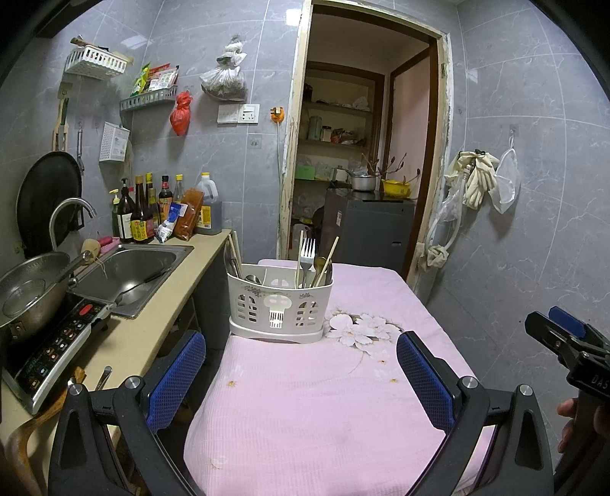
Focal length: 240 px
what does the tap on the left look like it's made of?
it looks like it's made of shiny metal.
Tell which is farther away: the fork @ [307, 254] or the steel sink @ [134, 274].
the steel sink
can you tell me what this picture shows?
it's a small grey-tiled kitchen with a sink and bottles on the left, a cloth-covered table holding a utensil holder in the middle, an open doorway behind, and black gripper jaws in the foreground.
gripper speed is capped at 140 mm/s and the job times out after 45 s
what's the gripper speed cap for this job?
the gripper speed is capped at 140 mm/s.
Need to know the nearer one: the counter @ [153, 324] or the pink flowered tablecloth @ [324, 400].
the pink flowered tablecloth
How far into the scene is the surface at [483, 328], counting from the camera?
29.2 in
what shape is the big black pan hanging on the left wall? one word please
round
